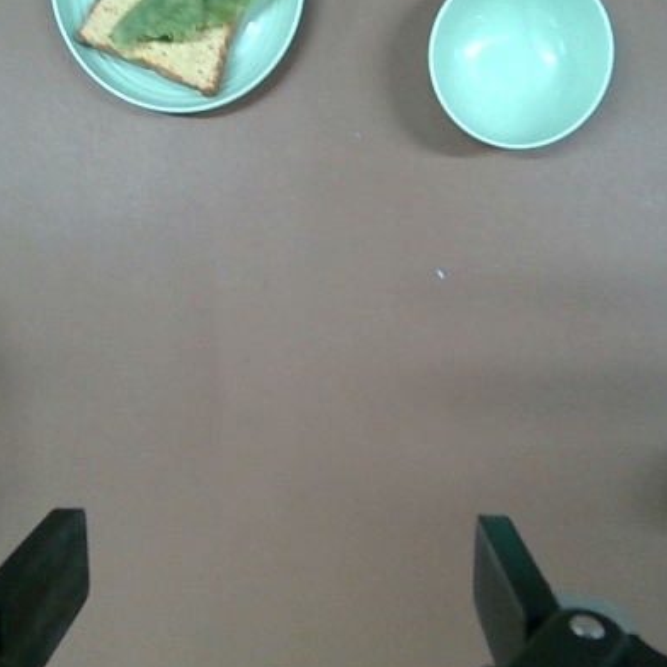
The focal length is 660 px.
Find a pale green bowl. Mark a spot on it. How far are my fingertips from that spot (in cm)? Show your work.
Where the fingertips would meet: at (282, 551), depth ≈ 16.4 cm
Pale green bowl: at (519, 48), depth ≈ 52.2 cm
Forward = object depth - fingertip depth = 52.2 - 16.4 = 35.8 cm
Right of the fingertips ≈ 16.6 cm
Down from the fingertips ≈ -26.4 cm
Straight-line distance = √(forward² + right² + down²) = √(35.8² + 16.6² + (-26.4)²) = 47.5 cm
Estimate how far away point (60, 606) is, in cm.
13.7
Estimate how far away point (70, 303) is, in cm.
57.0
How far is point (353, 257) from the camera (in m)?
0.559
